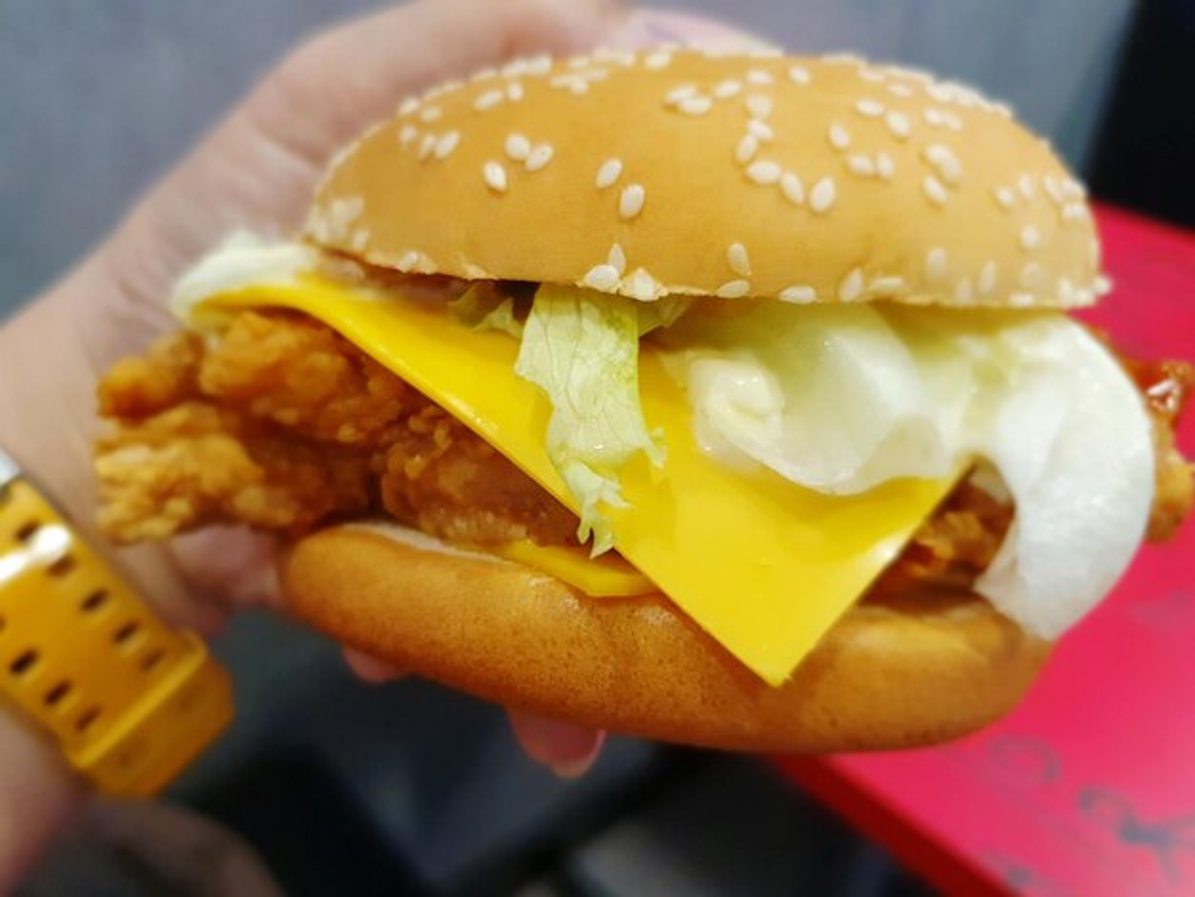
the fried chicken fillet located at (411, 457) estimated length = 155 millimeters
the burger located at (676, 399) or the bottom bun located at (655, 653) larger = The burger
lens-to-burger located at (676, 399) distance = 221 millimeters
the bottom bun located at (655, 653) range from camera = 217 millimeters
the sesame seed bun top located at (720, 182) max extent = 100 millimeters
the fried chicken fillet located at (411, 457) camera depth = 228 millimeters
